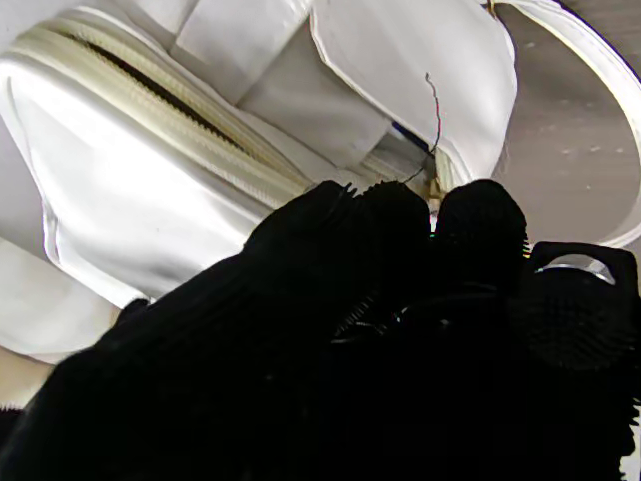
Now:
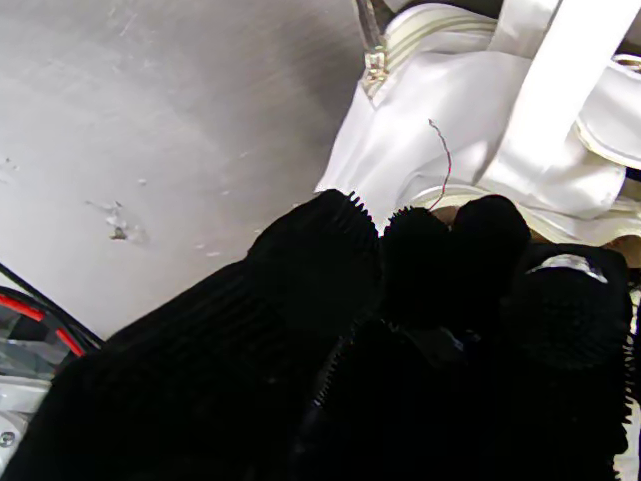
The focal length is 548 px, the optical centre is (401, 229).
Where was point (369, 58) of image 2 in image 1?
out of view
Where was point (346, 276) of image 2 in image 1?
on the gripper
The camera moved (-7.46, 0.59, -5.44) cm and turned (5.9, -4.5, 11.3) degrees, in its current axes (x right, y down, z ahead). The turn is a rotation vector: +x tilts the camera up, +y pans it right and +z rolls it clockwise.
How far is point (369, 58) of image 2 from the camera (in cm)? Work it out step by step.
Match in image 1: out of view, so can't triangulate
Depth ≈ 26.1 cm
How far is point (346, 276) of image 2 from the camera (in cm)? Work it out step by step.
Match in image 1: it moves with the camera, so can't triangulate
Depth ≈ 8.6 cm
